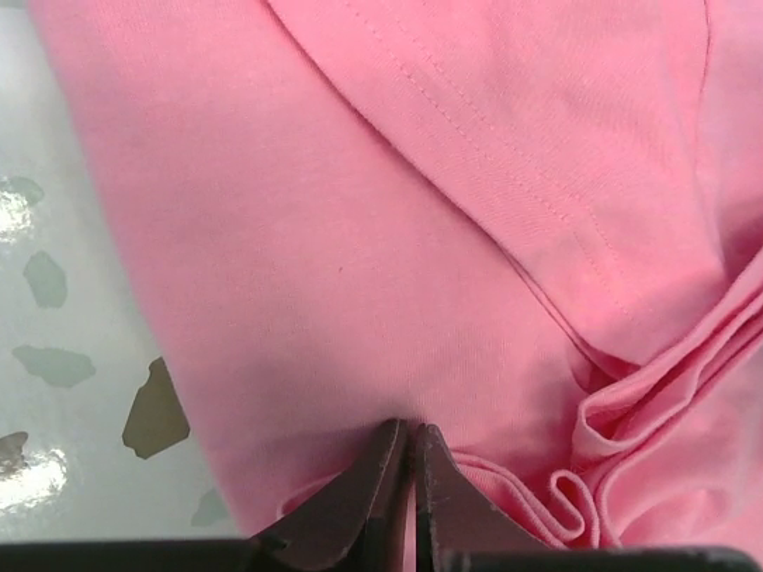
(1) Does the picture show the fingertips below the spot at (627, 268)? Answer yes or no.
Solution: yes
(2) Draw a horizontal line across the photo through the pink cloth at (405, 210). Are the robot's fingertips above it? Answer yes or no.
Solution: no
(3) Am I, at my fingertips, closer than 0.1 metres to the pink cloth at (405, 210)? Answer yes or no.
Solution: yes
